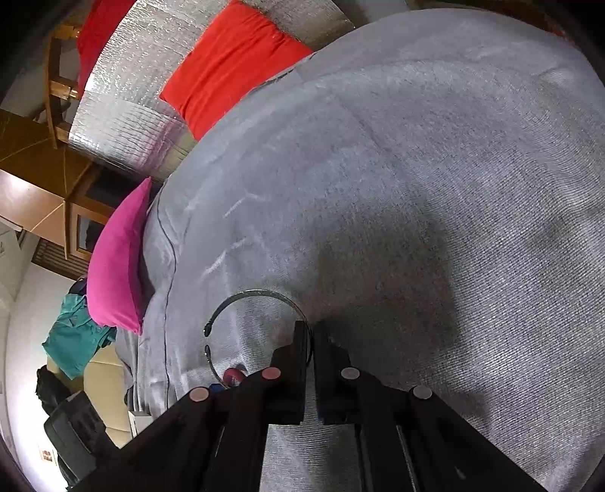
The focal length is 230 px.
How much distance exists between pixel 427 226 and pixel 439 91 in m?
0.112

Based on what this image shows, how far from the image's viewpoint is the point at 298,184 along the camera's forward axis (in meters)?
0.187

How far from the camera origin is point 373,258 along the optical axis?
0.122 m

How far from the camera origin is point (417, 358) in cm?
9.2

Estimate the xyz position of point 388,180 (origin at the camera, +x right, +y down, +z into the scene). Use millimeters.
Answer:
(50, -53, 129)

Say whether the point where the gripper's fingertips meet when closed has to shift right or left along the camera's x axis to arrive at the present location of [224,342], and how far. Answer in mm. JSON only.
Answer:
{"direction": "left", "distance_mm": 77}

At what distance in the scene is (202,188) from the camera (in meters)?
0.419

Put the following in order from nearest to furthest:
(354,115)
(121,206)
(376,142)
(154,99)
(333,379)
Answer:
(333,379) → (376,142) → (354,115) → (121,206) → (154,99)

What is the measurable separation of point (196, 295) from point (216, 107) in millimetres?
495

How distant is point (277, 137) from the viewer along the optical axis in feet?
0.810

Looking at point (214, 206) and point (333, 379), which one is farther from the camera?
point (214, 206)

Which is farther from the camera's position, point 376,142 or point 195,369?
point 195,369

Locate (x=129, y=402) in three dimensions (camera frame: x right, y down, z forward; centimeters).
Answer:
(-60.0, 45.9, 51.5)

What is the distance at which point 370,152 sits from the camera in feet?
0.472

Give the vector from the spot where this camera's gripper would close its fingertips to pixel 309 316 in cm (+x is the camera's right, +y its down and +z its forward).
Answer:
(0.0, -0.7, 0.9)

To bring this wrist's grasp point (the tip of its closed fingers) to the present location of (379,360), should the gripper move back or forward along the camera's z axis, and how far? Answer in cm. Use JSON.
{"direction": "back", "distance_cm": 2.7}

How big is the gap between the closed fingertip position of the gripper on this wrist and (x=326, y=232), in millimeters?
64

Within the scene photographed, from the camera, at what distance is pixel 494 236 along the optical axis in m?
0.082

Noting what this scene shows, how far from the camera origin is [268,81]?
378 mm

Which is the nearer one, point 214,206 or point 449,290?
point 449,290

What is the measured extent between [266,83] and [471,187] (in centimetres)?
48.8

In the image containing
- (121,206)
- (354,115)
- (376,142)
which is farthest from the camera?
(121,206)

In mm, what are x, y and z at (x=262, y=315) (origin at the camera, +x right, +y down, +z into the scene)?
(-33, 35, 167)

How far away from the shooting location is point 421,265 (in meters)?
0.103

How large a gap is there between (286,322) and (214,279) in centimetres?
13.5

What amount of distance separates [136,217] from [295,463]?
61.0 centimetres

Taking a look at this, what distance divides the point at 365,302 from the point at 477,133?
0.402 feet
